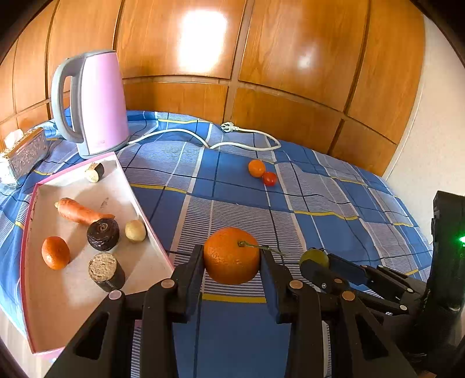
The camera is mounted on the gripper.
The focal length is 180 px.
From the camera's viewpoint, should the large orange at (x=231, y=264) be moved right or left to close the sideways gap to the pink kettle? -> left
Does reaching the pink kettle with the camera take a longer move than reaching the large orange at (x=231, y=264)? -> yes
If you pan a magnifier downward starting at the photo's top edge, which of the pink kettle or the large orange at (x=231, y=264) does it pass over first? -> the pink kettle
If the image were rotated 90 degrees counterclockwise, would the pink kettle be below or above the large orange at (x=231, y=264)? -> below
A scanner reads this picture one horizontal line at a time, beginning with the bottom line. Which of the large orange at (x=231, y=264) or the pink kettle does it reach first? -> the large orange
